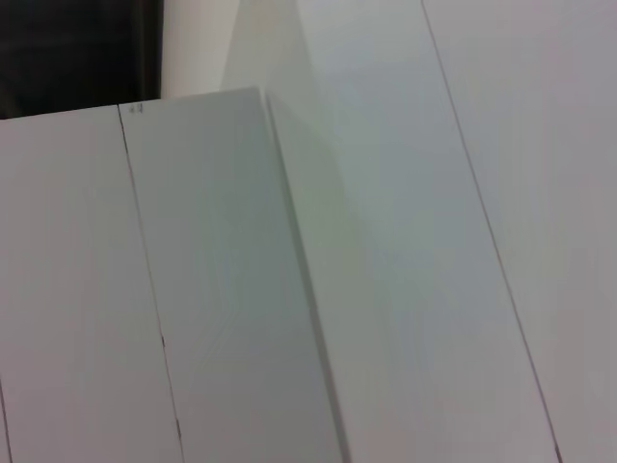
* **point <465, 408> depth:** 757 mm
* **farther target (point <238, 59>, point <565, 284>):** Point <238, 59>
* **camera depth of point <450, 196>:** 707 mm
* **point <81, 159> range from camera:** 1399 mm
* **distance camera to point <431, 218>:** 756 mm
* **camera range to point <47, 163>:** 1391 mm
